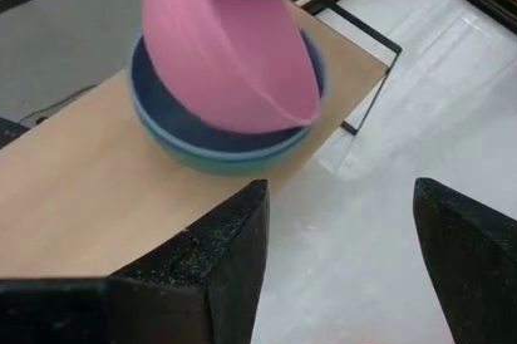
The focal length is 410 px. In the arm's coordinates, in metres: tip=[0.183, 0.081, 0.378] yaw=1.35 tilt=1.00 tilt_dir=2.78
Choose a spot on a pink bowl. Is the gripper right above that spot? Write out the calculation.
Pink bowl: at (246, 91)
Spot straight below the gripper: below the picture
Error right in the picture: about -0.026 m
Error up in the picture: about 0.118 m
Picture right, in the arm's axes = (cos(yaw), sin(yaw)) = (cos(1.35), sin(1.35)) = (0.219, 0.976)
Picture up, in the arm's axes = (-sin(yaw), cos(yaw)) = (-0.976, 0.219)
Move = error right * picture right + error up * picture up = -0.026 * (0.219, 0.976) + 0.118 * (-0.976, 0.219) = (-0.121, 0.000) m
New position = tip + move = (0.183, 0.081) + (-0.121, 0.000) = (0.062, 0.081) m
Length of the move = sqrt((-0.121)^2 + 0.000^2) = 0.121 m
Lined up (within 0.02 m)? 0.121 >= 0.02, so no
